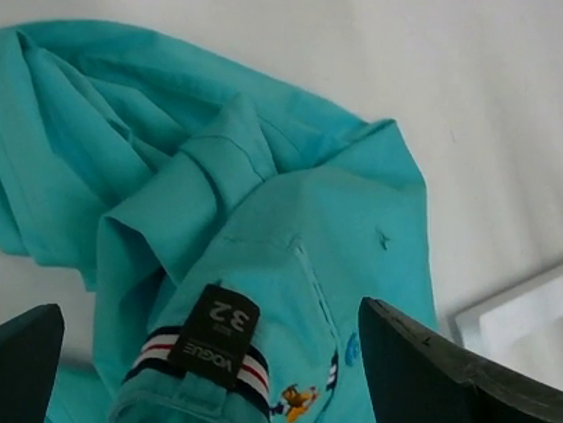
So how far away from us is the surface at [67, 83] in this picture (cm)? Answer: 27.3cm
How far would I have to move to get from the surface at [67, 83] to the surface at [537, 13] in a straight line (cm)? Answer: 43.0cm
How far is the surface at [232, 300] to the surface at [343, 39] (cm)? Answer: 29.9cm
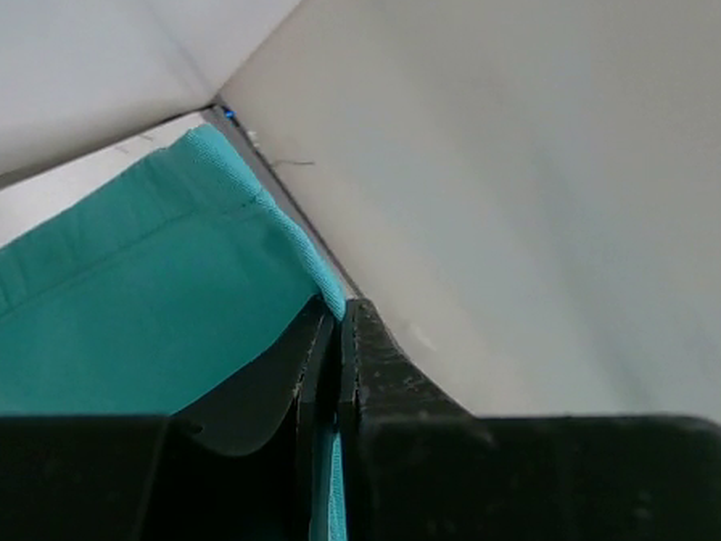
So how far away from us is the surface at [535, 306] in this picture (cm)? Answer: 68.1cm
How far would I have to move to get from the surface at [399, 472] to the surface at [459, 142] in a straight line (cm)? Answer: 62.0cm
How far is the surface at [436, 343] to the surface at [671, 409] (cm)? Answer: 26.2cm
